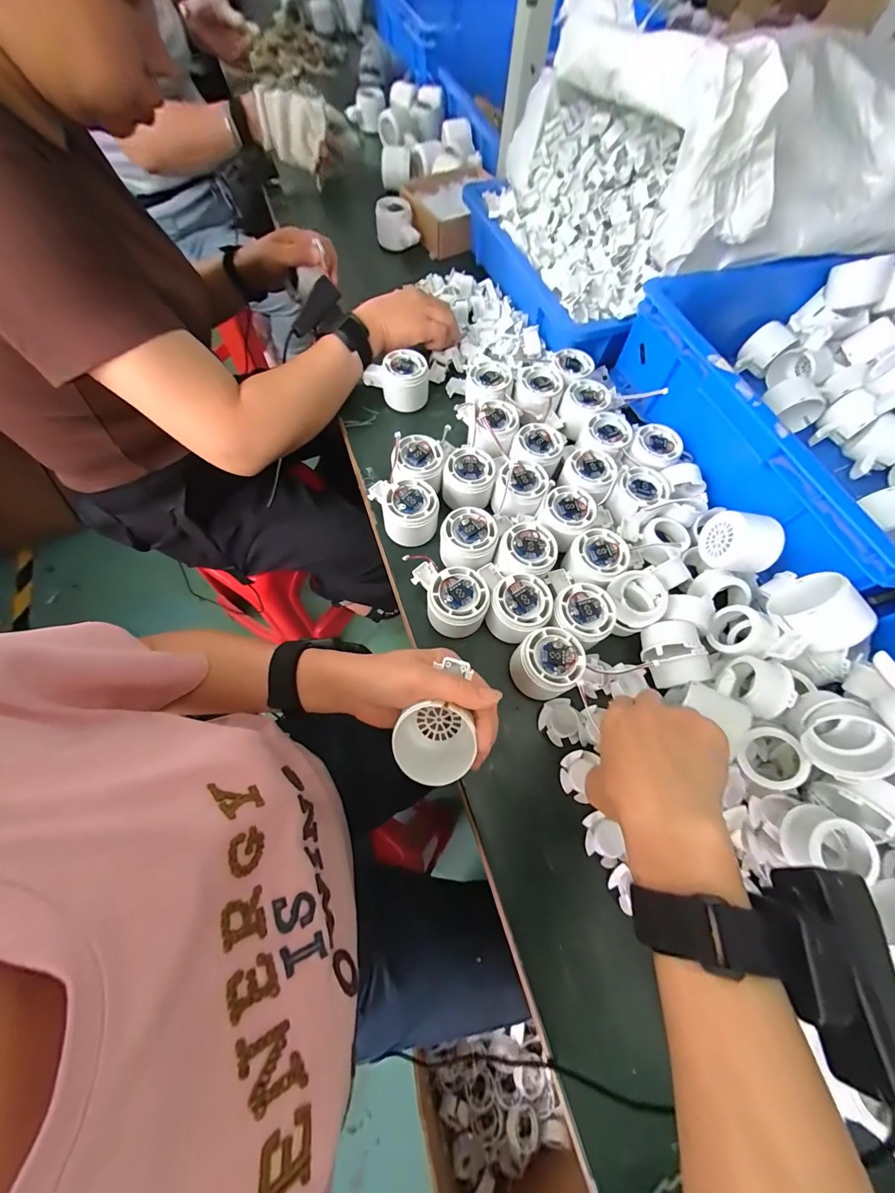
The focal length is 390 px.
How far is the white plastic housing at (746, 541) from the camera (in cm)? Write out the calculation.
Opposite edges: (697, 541), (785, 541)
Real span ≈ 9.0 cm
Span in the image = 785 − 697 = 88 px
Depth = focal length × real span ÷ span in the image = 390 × 9.0 ÷ 88 = 39.9 cm
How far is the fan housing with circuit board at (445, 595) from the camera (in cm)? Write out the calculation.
Opposite edges: (413, 584), (487, 585)
Real span ≈ 7.2 cm
Span in the image = √((487 − 413)² + (585 − 584)²) = 74 px
Depth = focal length × real span ÷ span in the image = 390 × 7.2 ÷ 74 = 37.9 cm
